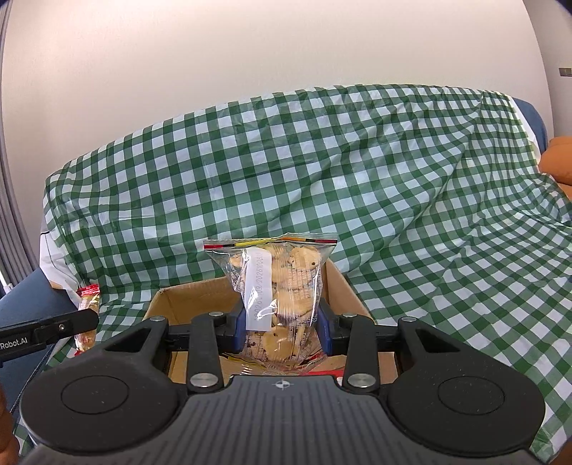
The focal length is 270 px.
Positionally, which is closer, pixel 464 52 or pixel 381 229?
pixel 381 229

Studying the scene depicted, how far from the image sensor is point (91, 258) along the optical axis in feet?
1.929

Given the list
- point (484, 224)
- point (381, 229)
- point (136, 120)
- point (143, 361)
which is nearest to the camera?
point (143, 361)

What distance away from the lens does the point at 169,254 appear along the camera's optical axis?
0.615 m

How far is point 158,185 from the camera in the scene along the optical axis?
0.619 metres

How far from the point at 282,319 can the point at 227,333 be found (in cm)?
3.2

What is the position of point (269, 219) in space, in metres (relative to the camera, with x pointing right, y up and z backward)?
(-0.035, 0.047, -0.632)

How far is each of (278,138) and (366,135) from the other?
231 mm

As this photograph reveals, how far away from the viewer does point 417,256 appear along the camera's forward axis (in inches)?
22.77

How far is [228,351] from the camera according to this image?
9.4 centimetres

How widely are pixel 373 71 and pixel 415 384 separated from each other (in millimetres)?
939

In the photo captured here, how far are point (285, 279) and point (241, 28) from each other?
868 mm

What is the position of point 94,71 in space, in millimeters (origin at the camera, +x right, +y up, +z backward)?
(-647, 573, -598)

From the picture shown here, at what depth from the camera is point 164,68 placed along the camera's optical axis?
2.128 feet

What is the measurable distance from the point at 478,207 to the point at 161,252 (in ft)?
2.934

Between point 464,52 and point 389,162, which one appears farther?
point 464,52

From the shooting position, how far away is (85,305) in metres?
0.183

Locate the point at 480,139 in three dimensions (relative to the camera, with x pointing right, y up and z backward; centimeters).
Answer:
(65.6, 33.5, -66.6)

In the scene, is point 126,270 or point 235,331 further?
point 126,270

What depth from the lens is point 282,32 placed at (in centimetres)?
66.0

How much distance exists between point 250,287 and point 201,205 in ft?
1.811

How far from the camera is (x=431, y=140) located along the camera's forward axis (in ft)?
2.130

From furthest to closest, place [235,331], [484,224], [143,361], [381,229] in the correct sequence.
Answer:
[484,224] → [381,229] → [235,331] → [143,361]
